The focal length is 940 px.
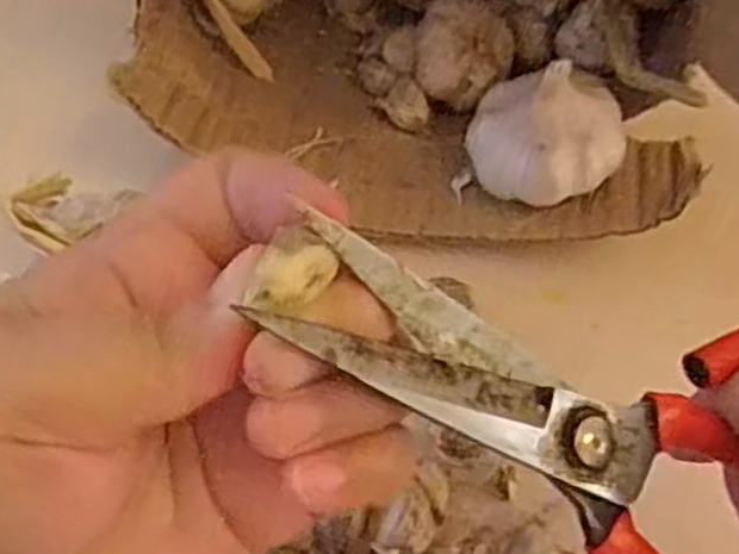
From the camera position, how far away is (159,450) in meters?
0.19

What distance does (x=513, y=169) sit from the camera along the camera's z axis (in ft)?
1.17

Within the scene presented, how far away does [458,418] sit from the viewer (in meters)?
0.17

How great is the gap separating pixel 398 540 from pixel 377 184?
149mm

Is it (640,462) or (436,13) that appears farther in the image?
(436,13)

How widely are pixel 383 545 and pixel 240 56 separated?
0.730ft

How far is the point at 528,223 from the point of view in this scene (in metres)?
0.37

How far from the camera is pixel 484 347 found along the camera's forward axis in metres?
0.18

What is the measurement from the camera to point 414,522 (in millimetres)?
298

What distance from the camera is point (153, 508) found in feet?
0.62

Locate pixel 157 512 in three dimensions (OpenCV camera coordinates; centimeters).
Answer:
(-4.4, 4.9, 19.1)

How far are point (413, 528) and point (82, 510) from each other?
14.6 centimetres

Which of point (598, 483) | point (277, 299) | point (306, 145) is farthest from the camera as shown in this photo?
point (306, 145)

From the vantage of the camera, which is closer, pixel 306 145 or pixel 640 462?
pixel 640 462

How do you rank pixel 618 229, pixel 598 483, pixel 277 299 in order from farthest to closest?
pixel 618 229 → pixel 598 483 → pixel 277 299

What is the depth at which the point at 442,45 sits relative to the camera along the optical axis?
1.283ft

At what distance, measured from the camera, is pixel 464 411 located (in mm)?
171

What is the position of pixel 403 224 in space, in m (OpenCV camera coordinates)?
(0.013, -0.020, 0.368)

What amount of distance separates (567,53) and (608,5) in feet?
0.08

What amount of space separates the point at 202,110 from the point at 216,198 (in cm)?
19.9

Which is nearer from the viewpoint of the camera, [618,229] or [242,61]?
[618,229]

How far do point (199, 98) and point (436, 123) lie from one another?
99 millimetres

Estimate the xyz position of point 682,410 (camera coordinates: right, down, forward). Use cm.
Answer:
(6.4, 2.8, 19.5)
